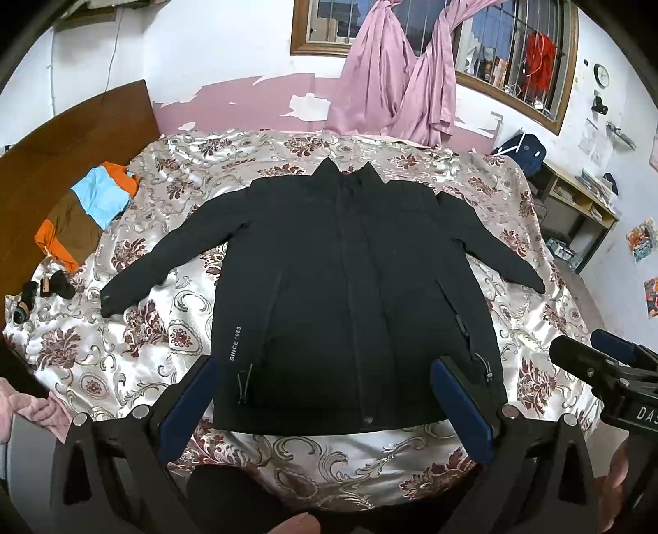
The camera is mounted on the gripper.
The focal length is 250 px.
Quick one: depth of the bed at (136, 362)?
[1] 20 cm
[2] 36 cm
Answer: [2]
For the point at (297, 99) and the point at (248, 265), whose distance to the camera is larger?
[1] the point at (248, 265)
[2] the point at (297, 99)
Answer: [2]
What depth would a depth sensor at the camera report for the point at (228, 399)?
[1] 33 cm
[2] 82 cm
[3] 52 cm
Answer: [1]
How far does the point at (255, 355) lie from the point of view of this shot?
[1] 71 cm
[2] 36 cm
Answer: [2]
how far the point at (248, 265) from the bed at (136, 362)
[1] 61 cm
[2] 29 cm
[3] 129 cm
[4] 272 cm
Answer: [2]
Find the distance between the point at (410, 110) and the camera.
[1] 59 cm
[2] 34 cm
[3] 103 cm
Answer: [3]
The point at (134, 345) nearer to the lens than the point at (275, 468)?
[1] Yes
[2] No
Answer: [2]
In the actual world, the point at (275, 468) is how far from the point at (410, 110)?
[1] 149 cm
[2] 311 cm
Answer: [1]
